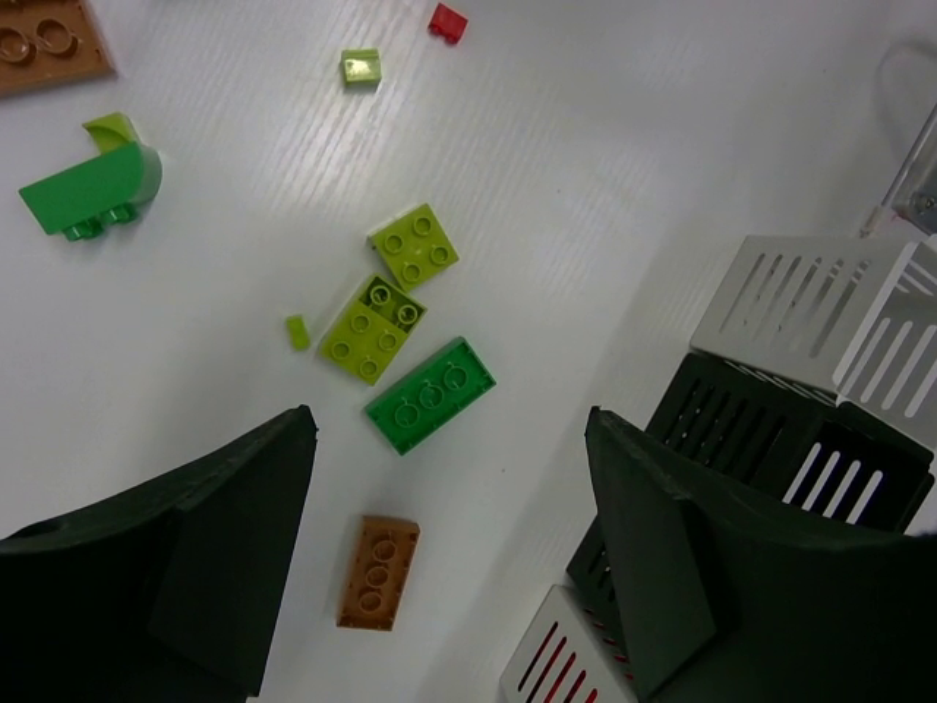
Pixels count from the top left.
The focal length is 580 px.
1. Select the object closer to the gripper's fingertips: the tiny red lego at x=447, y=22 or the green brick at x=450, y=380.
the green brick
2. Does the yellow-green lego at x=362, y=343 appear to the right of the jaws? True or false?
false
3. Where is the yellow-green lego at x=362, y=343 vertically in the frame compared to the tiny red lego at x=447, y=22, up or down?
down
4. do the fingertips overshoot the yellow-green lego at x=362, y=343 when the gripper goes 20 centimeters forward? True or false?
true
